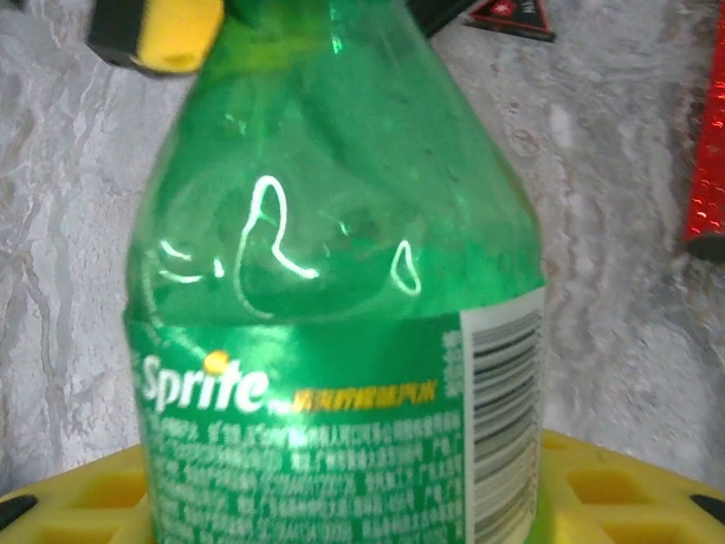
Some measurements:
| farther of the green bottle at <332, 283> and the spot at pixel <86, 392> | spot at pixel <86, 392> |
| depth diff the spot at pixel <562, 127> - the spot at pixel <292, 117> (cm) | 23.8 |
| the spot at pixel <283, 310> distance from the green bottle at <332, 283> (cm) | 0.7 |
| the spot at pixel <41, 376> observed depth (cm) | 31.0 |
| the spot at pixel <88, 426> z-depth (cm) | 29.2 |
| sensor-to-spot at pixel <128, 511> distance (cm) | 6.0 |
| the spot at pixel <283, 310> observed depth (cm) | 5.3 |
